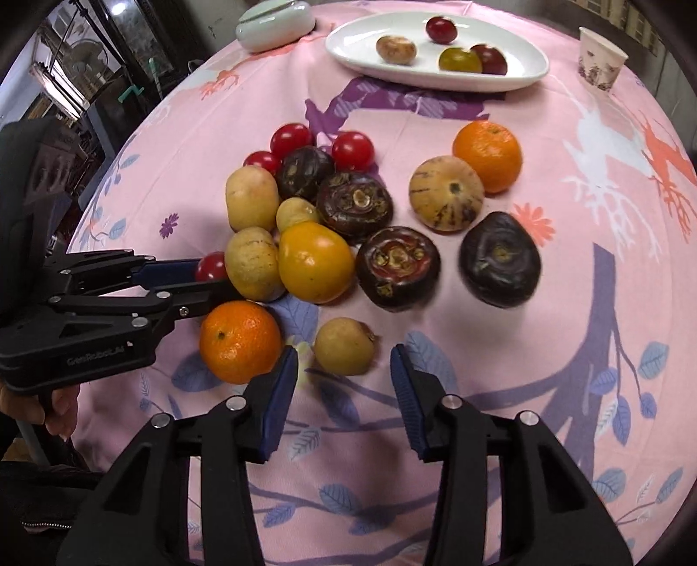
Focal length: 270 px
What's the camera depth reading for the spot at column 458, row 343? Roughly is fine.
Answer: 5 inches.
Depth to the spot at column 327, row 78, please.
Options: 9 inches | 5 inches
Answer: 9 inches
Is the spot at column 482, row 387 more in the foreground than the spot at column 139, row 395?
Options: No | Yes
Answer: Yes
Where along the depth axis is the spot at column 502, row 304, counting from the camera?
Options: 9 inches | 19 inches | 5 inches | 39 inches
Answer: 5 inches
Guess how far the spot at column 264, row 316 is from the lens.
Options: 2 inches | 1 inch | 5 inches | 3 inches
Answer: 5 inches
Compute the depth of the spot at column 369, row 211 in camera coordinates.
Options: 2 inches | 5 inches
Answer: 5 inches
